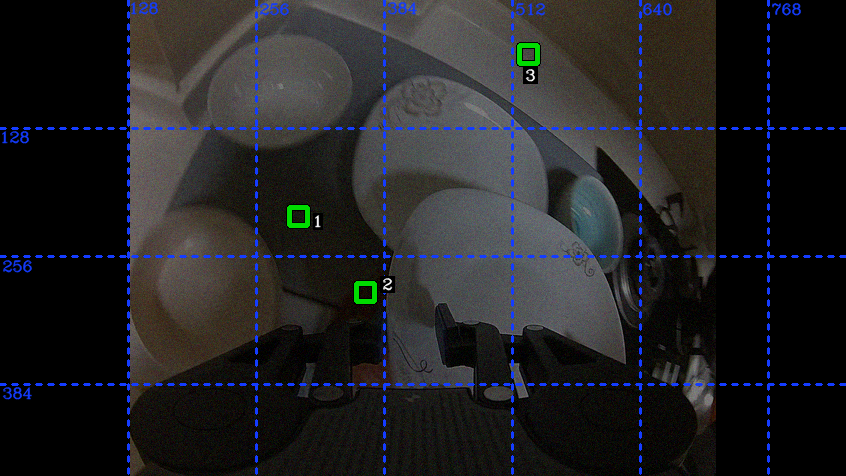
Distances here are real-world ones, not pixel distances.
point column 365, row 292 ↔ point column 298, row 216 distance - 8.2 centimeters
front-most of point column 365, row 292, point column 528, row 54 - point column 365, row 292
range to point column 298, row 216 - 21.8 centimeters
